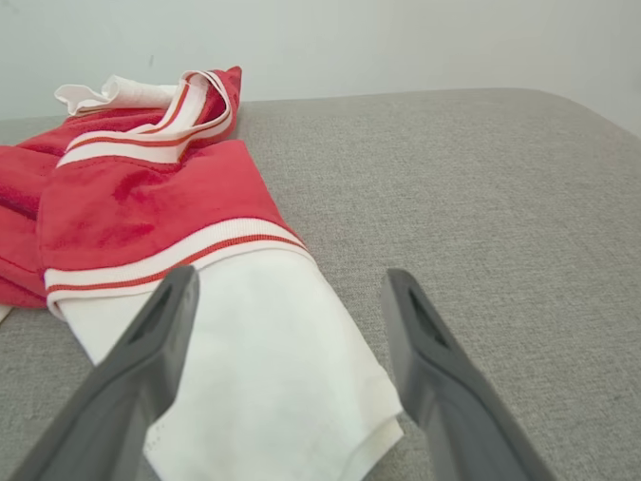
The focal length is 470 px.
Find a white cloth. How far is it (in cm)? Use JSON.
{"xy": [270, 439], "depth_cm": 14.8}
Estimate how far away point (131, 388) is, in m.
0.07
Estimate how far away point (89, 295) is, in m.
0.17
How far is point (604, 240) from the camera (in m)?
0.24
